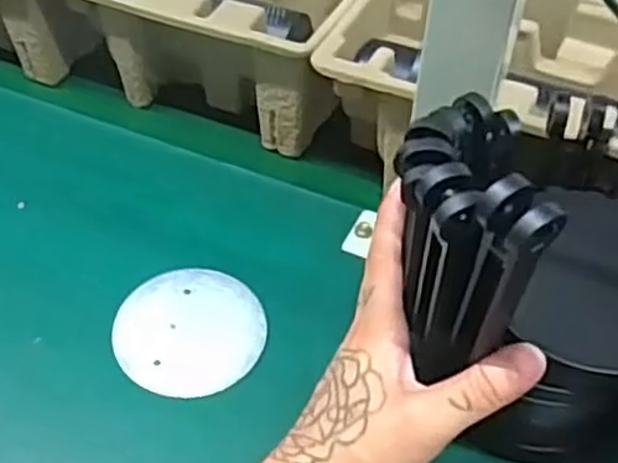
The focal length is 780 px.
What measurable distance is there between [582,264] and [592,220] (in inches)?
1.20

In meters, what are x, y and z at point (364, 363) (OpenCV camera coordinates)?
(0.025, 0.062, 0.373)

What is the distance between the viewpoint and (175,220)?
1.788 feet

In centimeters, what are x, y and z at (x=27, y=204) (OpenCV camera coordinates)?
(-20.4, -2.0, 54.6)

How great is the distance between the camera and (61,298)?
49.1 centimetres

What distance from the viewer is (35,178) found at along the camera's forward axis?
56.2cm

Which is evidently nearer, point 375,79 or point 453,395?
point 453,395

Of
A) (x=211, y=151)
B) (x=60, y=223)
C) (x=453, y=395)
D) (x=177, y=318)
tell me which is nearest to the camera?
(x=453, y=395)

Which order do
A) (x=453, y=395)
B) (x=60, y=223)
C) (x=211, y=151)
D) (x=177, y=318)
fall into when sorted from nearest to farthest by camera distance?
1. (x=453, y=395)
2. (x=177, y=318)
3. (x=60, y=223)
4. (x=211, y=151)

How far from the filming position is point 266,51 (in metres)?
0.52

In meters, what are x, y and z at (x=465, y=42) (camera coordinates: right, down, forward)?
(0.069, -0.086, 0.373)

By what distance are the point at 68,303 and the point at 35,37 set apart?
0.814ft

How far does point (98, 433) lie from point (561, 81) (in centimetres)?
37.1

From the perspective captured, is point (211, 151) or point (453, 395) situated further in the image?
point (211, 151)

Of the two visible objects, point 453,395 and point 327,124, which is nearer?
point 453,395

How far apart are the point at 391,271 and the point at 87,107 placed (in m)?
0.35

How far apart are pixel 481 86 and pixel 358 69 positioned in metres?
0.12

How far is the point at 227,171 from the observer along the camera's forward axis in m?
0.58

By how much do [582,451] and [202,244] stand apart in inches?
10.22

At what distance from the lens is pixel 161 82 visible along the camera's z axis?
2.047 ft

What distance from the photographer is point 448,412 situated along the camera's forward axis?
349 mm

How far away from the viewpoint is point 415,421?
34.8 cm

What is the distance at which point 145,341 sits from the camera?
1.546 ft
